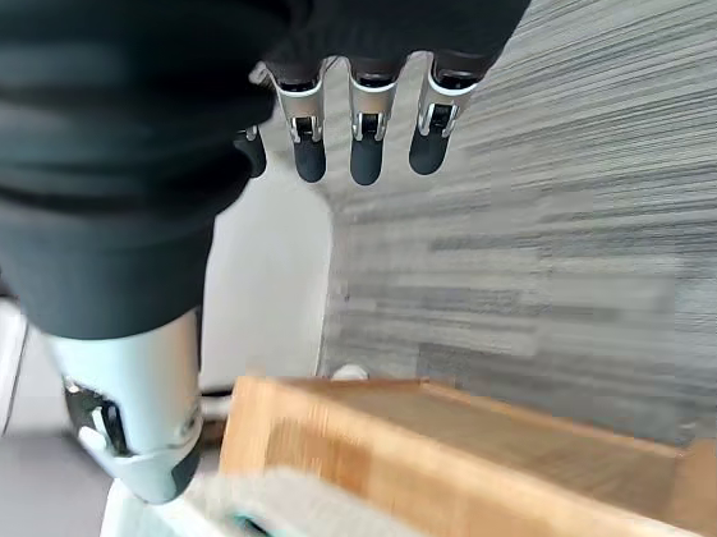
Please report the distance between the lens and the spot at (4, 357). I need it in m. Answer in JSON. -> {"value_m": 0.473}
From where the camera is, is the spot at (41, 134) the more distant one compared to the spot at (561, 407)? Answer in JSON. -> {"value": false}
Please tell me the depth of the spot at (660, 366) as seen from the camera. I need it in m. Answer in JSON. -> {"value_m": 0.544}
